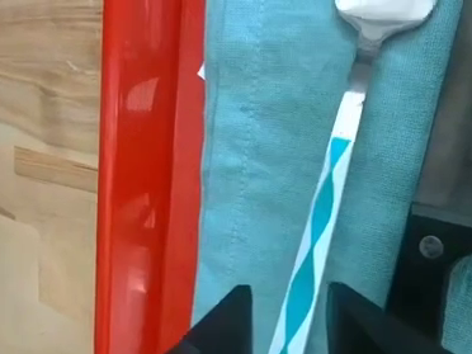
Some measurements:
Starting at the middle of the photo, does the path to the teal-and-white striped handle located at column 322, row 216 head away from or towards the right border?
Towards.
Reading the image from its top edge downward, does the dark-handled knife located at column 467, row 152 come after the teal-and-white striped handle located at column 322, row 216?
No.
If you convert top-origin pixel y to y-up coordinates using y' = height - y, which has the smaller y', the dark-handled knife located at column 467, row 152 or the teal-and-white striped handle located at column 322, row 216?
The teal-and-white striped handle.
